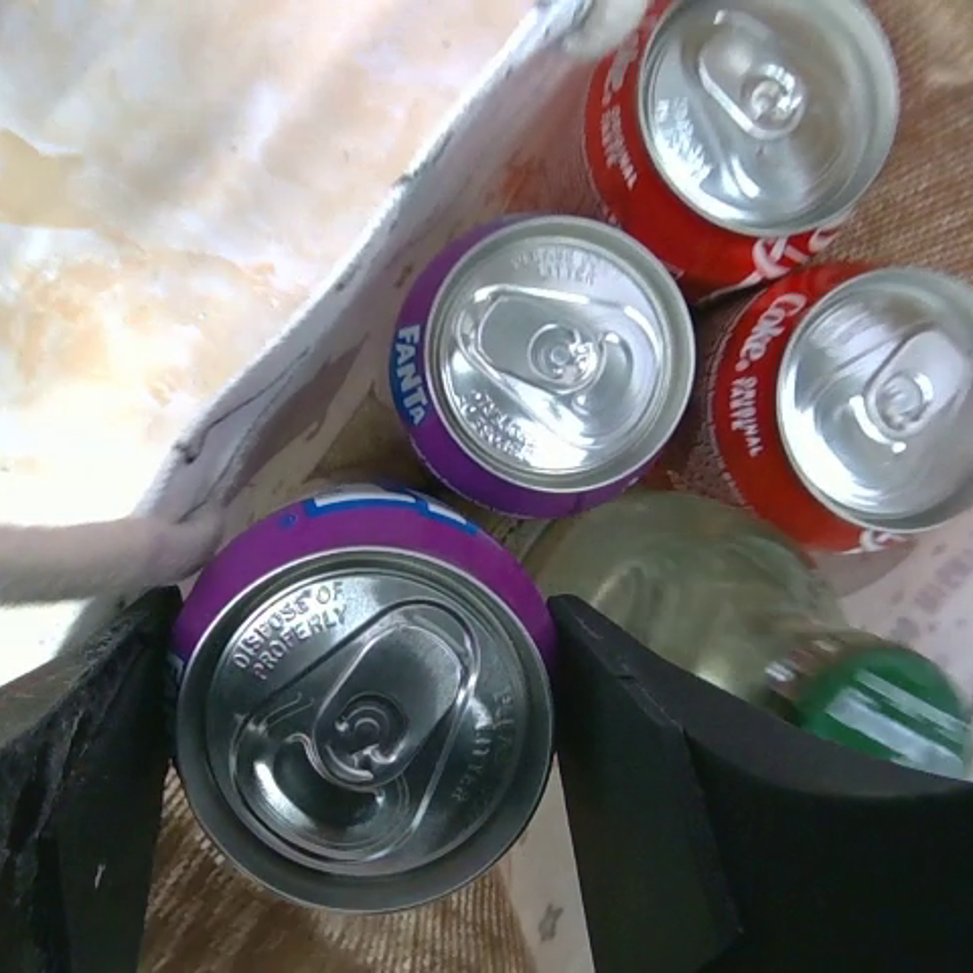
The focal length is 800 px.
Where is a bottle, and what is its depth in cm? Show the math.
Position in the image: (694, 576)
Edge pixels: (578, 517), (968, 725)
Apparent size = √((968 - 578)² + (725 - 517)²) = 442 px
Actual size ≈ 7.9 cm
Depth = focal length · actual size / apparent size = 800 · 7.9 / 442 = 14.3 cm
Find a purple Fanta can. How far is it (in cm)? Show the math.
Position in the image: (361, 657)
Edge pixels: (363, 487), (363, 911)
Apparent size = 911 - 487 = 424 px
Actual size ≈ 6.1 cm
Depth = focal length · actual size / apparent size = 800 · 6.1 / 424 = 11.5 cm
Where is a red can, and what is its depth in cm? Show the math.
Position in the image: (740, 120)
Edge pixels: (582, 151), (888, 151)
Apparent size = 888 - 582 = 306 px
Actual size ≈ 6.0 cm
Depth = focal length · actual size / apparent size = 800 · 6.0 / 306 = 15.7 cm
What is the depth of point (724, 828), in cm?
6.9
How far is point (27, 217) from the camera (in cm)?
26.1
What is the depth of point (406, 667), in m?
0.112
